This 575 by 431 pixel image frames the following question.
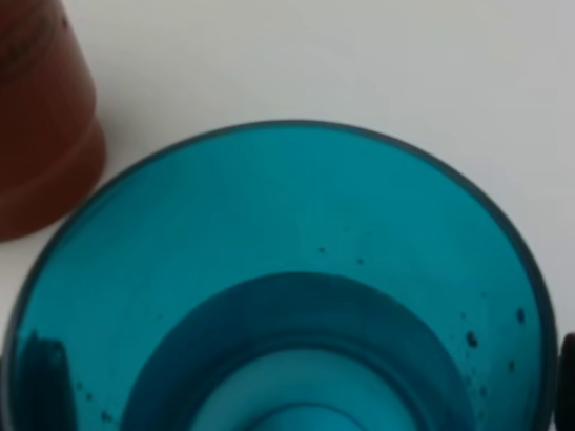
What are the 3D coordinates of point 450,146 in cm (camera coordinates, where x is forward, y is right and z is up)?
(22.7, 5.8, 2.4)

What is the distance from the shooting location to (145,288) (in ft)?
0.372

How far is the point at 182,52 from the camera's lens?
0.850 feet

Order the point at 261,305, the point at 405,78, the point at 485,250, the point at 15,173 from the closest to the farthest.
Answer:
1. the point at 485,250
2. the point at 261,305
3. the point at 15,173
4. the point at 405,78

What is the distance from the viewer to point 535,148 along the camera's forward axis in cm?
22.6

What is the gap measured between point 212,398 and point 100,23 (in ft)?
0.610

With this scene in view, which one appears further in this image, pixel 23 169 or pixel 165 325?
pixel 23 169

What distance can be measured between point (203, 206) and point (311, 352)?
0.175 ft

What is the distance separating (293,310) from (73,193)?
0.107m

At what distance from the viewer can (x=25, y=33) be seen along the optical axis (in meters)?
0.167

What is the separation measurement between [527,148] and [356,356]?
4.69 inches

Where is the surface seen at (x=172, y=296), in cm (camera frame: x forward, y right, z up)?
(12.0, -2.1, -1.5)

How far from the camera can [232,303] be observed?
13.4 cm

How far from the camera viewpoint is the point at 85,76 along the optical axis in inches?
8.00

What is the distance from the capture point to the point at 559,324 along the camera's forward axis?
0.616 ft

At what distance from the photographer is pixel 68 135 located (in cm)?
19.9

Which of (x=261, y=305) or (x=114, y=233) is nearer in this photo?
(x=114, y=233)

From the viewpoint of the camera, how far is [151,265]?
11.2cm

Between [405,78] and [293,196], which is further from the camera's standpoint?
[405,78]

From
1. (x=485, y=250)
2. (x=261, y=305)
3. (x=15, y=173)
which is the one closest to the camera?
(x=485, y=250)

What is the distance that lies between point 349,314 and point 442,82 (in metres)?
0.137

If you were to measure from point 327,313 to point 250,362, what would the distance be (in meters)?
0.022

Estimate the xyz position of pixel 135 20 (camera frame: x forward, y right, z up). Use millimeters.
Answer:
(271, -64, 82)
